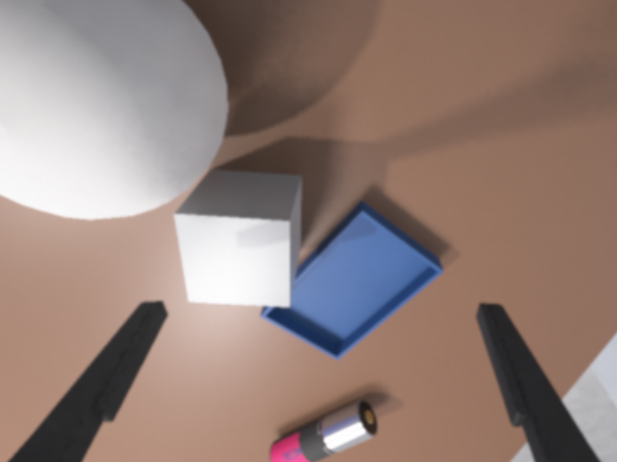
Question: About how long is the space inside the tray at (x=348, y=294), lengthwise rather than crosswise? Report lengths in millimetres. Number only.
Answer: 73

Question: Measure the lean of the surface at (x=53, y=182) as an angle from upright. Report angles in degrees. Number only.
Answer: 67

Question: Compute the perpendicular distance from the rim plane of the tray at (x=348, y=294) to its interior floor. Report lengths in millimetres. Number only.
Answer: 8

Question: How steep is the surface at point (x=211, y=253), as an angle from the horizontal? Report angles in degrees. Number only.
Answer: 0

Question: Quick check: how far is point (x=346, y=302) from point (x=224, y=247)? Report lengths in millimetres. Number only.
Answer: 80

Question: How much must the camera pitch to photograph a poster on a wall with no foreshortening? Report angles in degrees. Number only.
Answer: 58

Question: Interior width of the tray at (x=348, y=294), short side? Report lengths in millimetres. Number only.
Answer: 45

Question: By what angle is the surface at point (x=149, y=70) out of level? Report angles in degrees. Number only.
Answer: 51

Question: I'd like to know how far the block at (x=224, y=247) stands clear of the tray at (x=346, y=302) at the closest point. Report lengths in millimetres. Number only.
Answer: 5

